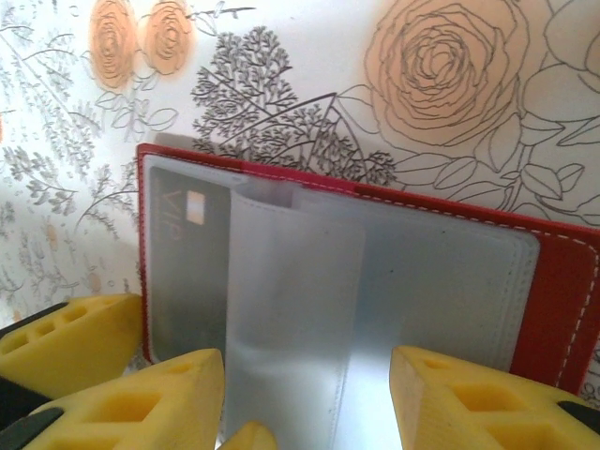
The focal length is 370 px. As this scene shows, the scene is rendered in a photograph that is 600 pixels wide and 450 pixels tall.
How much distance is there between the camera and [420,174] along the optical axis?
9.2cm

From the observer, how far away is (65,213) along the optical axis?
8.66 inches

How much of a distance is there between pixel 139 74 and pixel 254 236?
10.0cm

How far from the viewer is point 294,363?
0.341ft

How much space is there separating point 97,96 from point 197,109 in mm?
76

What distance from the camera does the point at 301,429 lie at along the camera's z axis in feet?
0.36

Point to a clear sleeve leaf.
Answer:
[291,300]

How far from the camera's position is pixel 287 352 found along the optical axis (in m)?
0.10

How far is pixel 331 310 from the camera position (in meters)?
0.10

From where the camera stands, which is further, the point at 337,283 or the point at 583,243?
the point at 337,283

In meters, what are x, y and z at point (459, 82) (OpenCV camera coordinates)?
(0.036, -0.032, 0.083)

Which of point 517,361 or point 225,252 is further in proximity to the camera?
point 225,252

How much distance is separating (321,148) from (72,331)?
5.25 inches

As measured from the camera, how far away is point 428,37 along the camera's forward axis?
8.5 centimetres

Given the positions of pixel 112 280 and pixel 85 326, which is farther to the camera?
pixel 112 280

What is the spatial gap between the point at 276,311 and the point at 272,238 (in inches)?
0.81

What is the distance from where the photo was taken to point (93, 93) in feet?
0.58

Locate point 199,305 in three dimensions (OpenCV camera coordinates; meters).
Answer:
(-0.039, 0.030, 0.138)

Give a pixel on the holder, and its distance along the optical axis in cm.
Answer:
(562, 300), 7.5 cm
